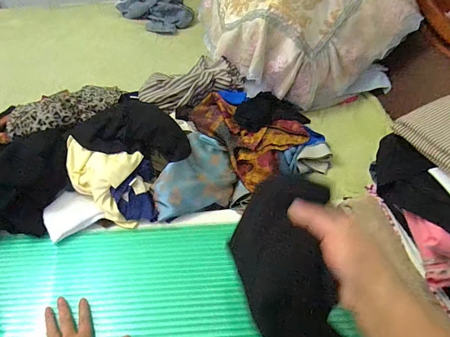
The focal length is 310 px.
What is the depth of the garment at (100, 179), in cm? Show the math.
Endpoints: (70, 135), (133, 227)
Actual size ≈ 24.7 cm
Size in pixels = √((133 - 70)² + (227 - 135)²) = 112 px
Depth = focal length · actual size / size in pixels = 310 · 24.7 / 112 = 68.4 cm
